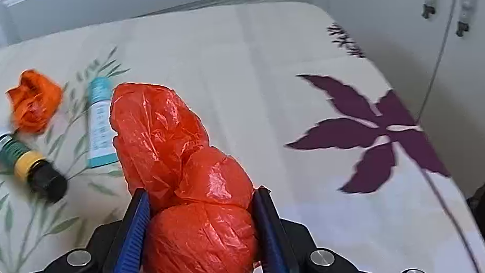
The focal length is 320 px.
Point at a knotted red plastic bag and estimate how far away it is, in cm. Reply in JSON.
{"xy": [202, 246], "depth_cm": 9.2}
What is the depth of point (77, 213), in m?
0.177
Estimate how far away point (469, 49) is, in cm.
38.8
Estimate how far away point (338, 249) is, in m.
0.142
